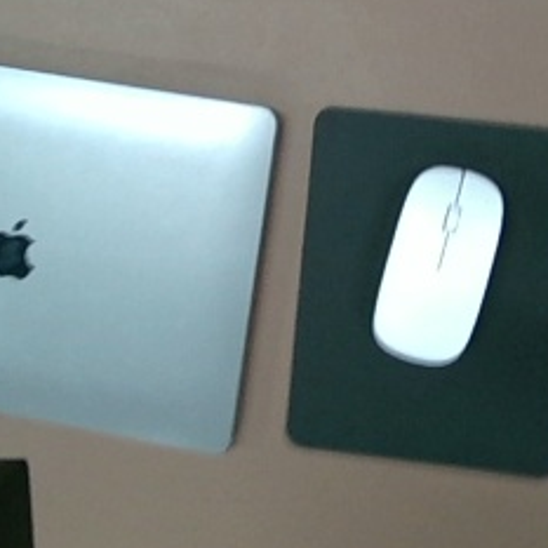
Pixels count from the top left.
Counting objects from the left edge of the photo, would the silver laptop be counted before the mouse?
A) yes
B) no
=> A
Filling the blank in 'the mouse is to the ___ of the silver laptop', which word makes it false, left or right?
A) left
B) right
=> A
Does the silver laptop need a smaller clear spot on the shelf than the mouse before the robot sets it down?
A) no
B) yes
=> A
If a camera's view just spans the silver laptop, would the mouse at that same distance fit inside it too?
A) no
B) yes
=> B
